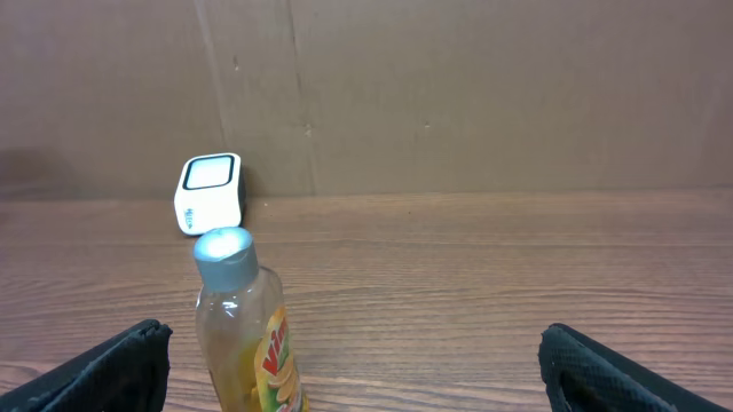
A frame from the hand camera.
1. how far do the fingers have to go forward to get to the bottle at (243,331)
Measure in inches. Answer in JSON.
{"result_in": 3.3}
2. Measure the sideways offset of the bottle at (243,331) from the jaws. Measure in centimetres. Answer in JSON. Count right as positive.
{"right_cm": -6.6}
